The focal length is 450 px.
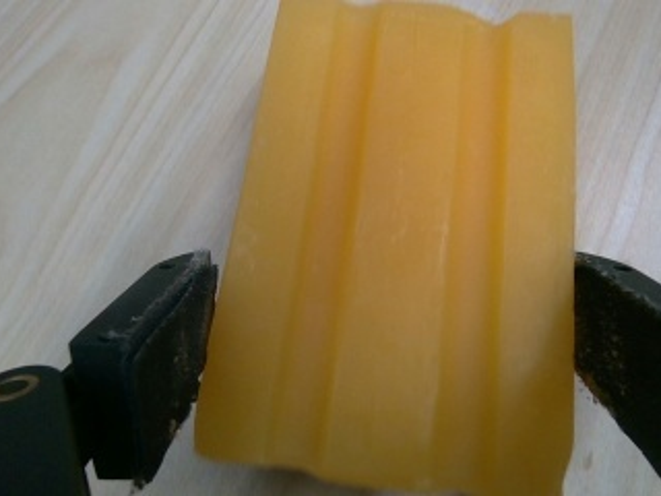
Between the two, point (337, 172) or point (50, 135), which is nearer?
point (337, 172)

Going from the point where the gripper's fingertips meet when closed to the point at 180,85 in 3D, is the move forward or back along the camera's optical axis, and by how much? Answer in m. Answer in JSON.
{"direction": "forward", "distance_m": 0.027}

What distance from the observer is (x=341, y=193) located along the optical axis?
9.4 cm

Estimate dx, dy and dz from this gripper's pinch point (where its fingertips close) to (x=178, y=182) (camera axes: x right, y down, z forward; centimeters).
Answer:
(-5.8, -2.6, 1.9)

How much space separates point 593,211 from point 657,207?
1.8cm

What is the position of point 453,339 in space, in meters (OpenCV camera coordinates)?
(0.024, 0.018, 0.085)

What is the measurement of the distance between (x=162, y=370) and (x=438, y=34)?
0.300 ft

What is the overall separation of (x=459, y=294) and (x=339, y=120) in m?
0.04

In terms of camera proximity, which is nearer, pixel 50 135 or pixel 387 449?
pixel 387 449

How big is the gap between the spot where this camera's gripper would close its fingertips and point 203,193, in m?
0.06

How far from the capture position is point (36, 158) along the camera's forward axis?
0.14 m

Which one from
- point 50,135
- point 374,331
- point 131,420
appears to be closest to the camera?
point 131,420

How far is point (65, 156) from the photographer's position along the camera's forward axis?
0.14 meters

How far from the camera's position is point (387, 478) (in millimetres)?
81

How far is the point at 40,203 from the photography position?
0.438ft

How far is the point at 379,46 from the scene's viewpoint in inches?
4.02

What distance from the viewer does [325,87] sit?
0.10 meters

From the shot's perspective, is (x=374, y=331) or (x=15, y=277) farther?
(x=15, y=277)

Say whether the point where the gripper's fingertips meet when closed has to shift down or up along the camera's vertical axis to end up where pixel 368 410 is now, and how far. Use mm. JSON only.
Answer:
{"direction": "down", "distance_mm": 23}

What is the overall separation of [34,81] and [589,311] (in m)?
0.17

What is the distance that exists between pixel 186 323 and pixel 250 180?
0.03m

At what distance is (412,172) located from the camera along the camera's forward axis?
0.09 m

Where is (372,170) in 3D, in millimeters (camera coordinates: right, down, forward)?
(9, -16, 95)

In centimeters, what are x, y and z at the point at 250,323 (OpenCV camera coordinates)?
(-1.6, 1.5, 8.9)

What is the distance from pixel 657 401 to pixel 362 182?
64 mm

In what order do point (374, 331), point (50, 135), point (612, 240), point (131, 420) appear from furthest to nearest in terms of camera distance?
1. point (50, 135)
2. point (612, 240)
3. point (374, 331)
4. point (131, 420)

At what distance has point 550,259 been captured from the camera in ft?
0.29
